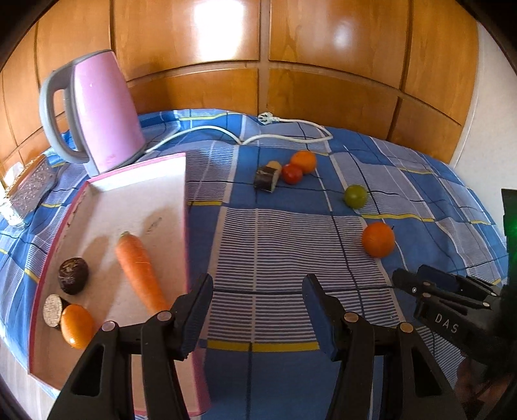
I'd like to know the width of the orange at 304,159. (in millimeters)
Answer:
38 millimeters
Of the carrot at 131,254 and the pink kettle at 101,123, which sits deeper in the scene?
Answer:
the pink kettle
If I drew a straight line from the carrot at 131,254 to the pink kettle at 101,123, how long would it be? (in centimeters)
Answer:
25.9 centimeters
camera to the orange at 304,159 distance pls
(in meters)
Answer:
0.276 meters
